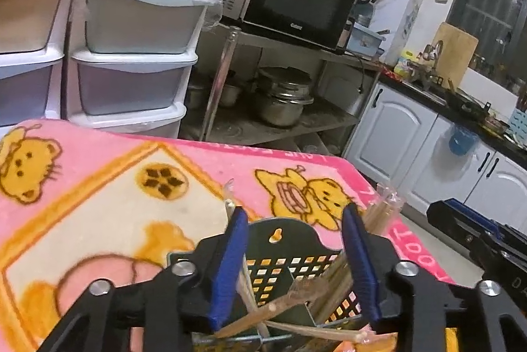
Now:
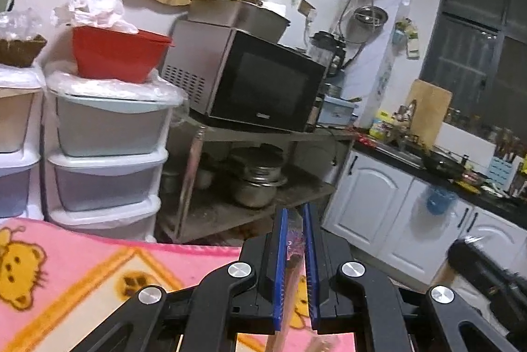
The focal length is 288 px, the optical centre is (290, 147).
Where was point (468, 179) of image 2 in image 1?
[491, 125]
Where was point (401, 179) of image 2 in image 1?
[425, 115]
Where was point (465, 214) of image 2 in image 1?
[486, 159]
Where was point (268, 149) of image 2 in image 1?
[295, 72]
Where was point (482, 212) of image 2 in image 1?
[503, 159]
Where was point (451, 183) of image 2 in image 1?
[474, 125]
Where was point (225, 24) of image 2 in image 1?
out of view
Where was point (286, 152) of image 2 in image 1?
[313, 77]
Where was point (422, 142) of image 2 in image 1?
[446, 84]
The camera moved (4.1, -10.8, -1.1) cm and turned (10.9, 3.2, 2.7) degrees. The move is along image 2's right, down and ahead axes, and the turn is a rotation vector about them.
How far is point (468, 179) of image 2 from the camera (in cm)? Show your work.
Match in image 1: (491, 125)
Lens distortion: too large to triangulate
Depth by eye ≈ 148.8 cm
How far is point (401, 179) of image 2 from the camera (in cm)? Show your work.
Match in image 1: (425, 115)
Lens distortion: too large to triangulate
Depth by eye ≈ 157.6 cm
